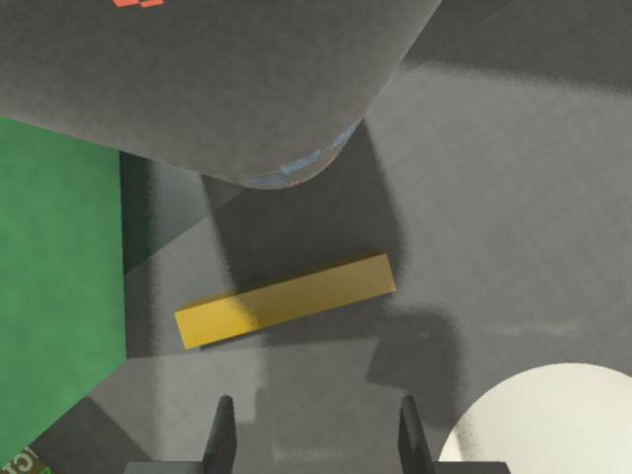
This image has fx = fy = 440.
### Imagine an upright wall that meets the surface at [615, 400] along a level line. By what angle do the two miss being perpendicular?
89 degrees.

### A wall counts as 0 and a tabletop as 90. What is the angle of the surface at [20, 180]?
0 degrees.

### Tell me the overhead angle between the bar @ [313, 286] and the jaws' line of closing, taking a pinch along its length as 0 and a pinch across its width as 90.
15 degrees.

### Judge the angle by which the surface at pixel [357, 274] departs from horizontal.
0 degrees.

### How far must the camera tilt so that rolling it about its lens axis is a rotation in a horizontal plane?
5 degrees.

